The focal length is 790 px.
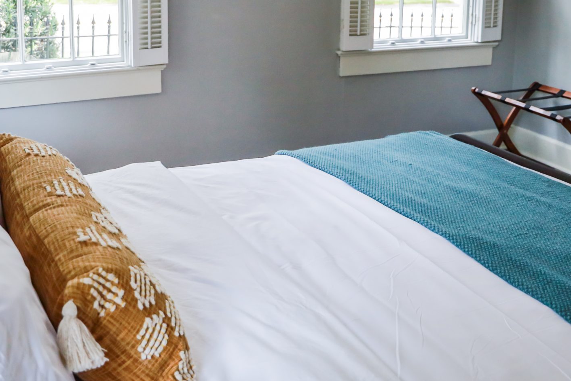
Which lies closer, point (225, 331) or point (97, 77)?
point (225, 331)

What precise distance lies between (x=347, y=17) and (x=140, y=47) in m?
1.22

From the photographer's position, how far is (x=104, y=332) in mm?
1367

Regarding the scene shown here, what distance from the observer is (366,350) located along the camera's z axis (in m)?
1.67

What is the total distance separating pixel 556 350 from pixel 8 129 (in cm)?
286

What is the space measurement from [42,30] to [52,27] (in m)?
0.05

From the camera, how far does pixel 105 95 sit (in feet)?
12.9

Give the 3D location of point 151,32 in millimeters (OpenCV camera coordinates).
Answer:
(-676, -796, 3917)

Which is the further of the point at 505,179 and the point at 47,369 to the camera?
the point at 505,179

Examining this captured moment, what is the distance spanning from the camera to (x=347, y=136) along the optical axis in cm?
472

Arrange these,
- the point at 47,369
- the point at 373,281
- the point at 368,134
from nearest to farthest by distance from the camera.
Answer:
the point at 47,369 < the point at 373,281 < the point at 368,134

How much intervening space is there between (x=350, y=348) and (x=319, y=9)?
3.06 meters

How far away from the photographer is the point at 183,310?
175cm

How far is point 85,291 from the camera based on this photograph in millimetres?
1369

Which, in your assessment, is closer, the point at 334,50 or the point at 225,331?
the point at 225,331

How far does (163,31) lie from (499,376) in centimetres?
281

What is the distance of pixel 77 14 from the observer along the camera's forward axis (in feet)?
12.6

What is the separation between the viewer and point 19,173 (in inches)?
74.5

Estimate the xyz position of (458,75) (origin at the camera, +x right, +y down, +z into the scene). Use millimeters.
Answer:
(1082, -722, 5009)

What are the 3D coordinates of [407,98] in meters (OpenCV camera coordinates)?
(0.74, -0.57, 4.86)

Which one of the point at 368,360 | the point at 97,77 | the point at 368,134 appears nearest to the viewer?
the point at 368,360

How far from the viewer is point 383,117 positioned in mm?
4822

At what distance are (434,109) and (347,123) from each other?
0.64 meters
